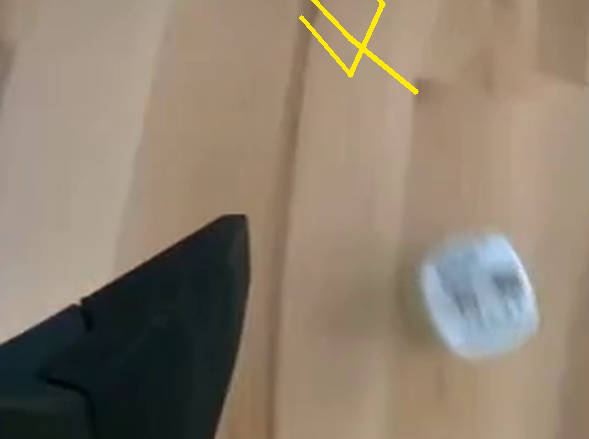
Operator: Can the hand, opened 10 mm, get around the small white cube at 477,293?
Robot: No
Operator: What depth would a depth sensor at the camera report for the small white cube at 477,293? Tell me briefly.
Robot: Maybe 194 mm.
